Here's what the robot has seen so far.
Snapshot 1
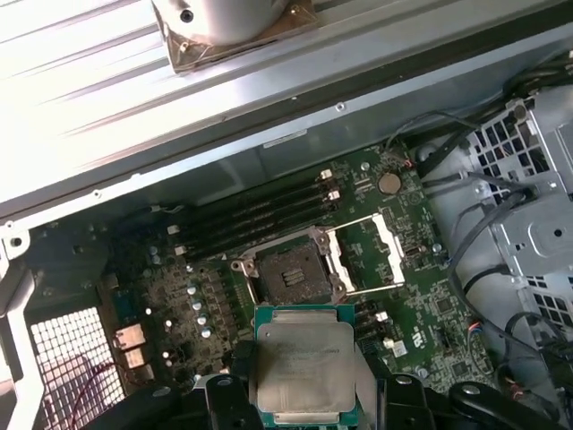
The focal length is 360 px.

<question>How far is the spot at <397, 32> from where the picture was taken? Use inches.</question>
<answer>14.4 inches</answer>
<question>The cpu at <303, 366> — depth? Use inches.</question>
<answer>6.1 inches</answer>
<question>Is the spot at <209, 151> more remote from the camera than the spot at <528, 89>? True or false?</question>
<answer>false</answer>
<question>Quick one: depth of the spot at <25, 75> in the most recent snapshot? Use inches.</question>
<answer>14.6 inches</answer>
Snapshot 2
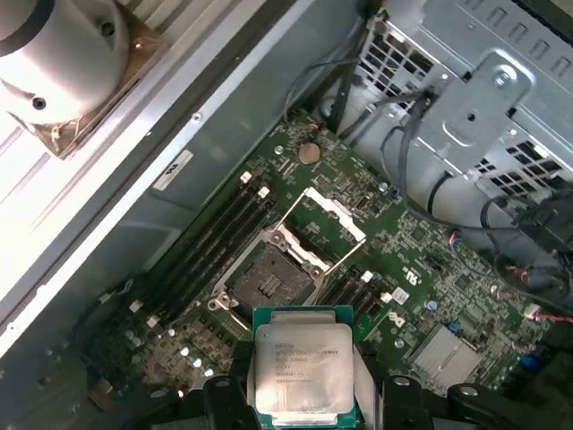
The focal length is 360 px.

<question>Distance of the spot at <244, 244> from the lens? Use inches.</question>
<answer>12.7 inches</answer>
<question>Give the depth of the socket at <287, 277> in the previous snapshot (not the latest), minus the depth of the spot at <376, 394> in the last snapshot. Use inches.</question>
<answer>8.5 inches</answer>
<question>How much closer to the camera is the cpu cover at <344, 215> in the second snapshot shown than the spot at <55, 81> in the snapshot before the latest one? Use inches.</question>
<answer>2.0 inches</answer>
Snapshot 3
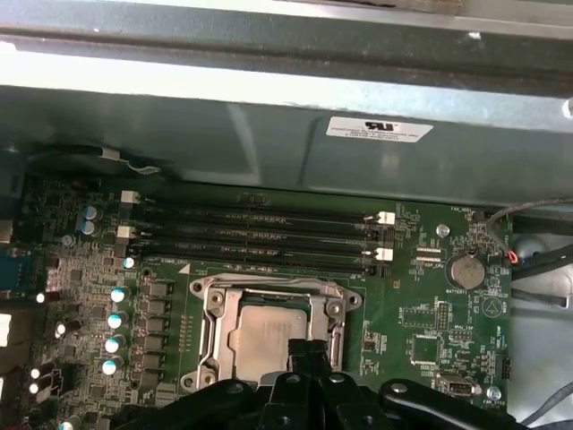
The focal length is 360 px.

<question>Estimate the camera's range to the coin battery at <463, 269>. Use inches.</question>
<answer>8.3 inches</answer>
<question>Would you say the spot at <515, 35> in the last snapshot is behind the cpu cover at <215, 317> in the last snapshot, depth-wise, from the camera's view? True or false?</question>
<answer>false</answer>
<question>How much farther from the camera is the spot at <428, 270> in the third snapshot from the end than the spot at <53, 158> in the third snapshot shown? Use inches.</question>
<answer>6.2 inches</answer>
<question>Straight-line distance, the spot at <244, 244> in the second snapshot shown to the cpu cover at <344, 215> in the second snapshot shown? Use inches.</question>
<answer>3.7 inches</answer>
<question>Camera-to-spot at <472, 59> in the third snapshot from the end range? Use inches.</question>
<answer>7.4 inches</answer>
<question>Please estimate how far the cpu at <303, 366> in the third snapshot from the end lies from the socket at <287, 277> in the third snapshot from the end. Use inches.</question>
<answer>6.8 inches</answer>
